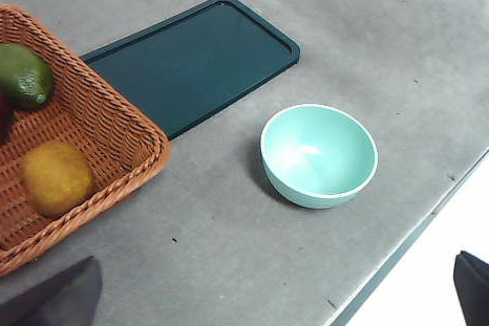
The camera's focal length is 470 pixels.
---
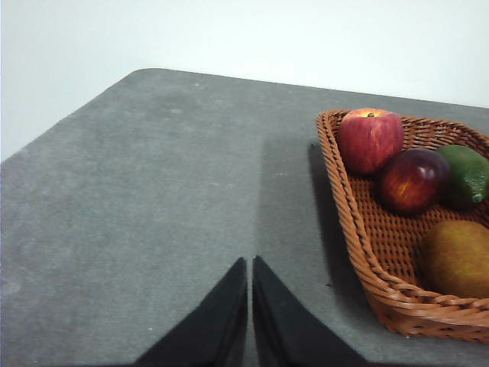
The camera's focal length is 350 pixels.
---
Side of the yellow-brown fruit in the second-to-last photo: left.
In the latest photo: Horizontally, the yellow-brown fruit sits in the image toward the right.
